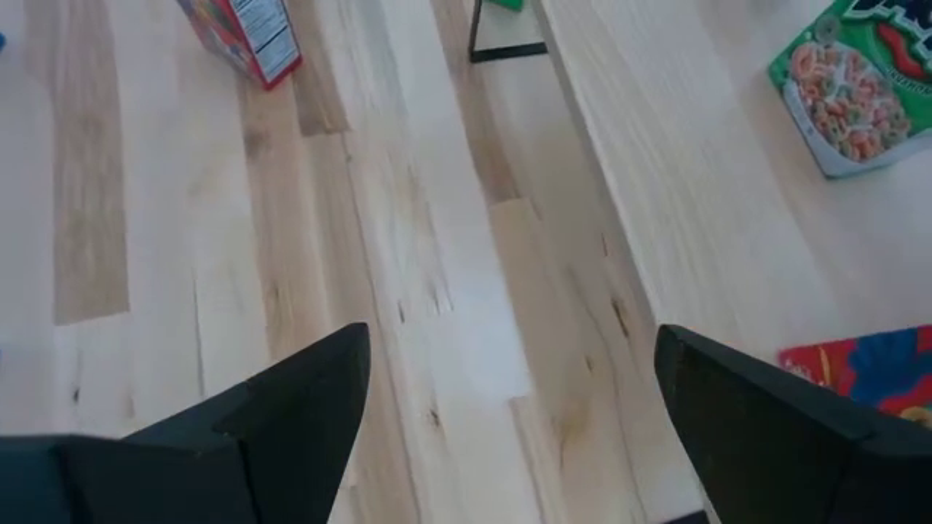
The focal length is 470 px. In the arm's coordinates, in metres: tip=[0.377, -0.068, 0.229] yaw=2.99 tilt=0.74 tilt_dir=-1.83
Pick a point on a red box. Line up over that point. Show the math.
Red box: pixel (241, 26)
Spot straight below the gripper: (453, 414)
Gap right in the picture: about -0.157 m
Gap up in the picture: about 0.248 m
Picture right, in the arm's axes = (cos(yaw), sin(yaw)) = (cos(2.99), sin(2.99)) = (-0.989, 0.151)
Picture up, in the arm's axes = (-sin(yaw), cos(yaw)) = (-0.151, -0.989)
Move = gap right * picture right + gap up * picture up = -0.157 * (-0.989, 0.151) + 0.248 * (-0.151, -0.989) = (0.118, -0.269) m
Goal = tip + move = (0.377, -0.068) + (0.118, -0.269) = (0.495, -0.337) m
Length of the move = sqrt(0.118^2 + (-0.269)^2) = 0.294 m
Lined up to begin with (within 0.02 m)? 0.294 >= 0.02, so no
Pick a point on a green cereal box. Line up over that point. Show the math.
Green cereal box: pixel (852, 70)
Spot straight below the gripper: (453, 414)
Gap right in the picture: about 0.172 m
Gap up in the picture: about 0.142 m
Picture right, in the arm's axes = (cos(yaw), sin(yaw)) = (cos(2.99), sin(2.99)) = (-0.989, 0.151)
Picture up, in the arm's axes = (-sin(yaw), cos(yaw)) = (-0.151, -0.989)
Move = gap right * picture right + gap up * picture up = 0.172 * (-0.989, 0.151) + 0.142 * (-0.151, -0.989) = (-0.192, -0.114) m
Goal = tip + move = (0.377, -0.068) + (-0.192, -0.114) = (0.185, -0.182) m
Length of the move = sqrt((-0.192)^2 + (-0.114)^2) = 0.223 m
Lined up to begin with (within 0.02 m)? 0.223 >= 0.02, so no
